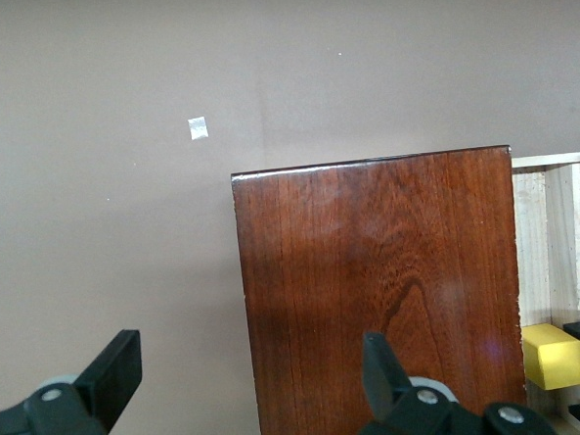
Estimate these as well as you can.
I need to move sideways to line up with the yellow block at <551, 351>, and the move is 314 mm right.
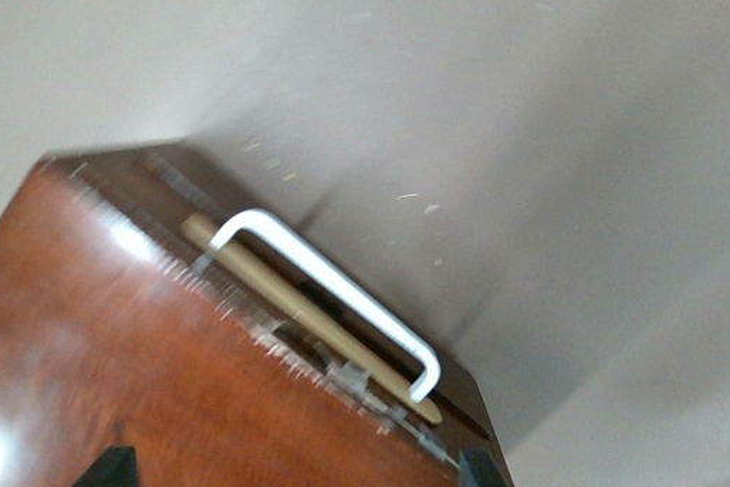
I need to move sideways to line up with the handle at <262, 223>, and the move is 30 mm left.
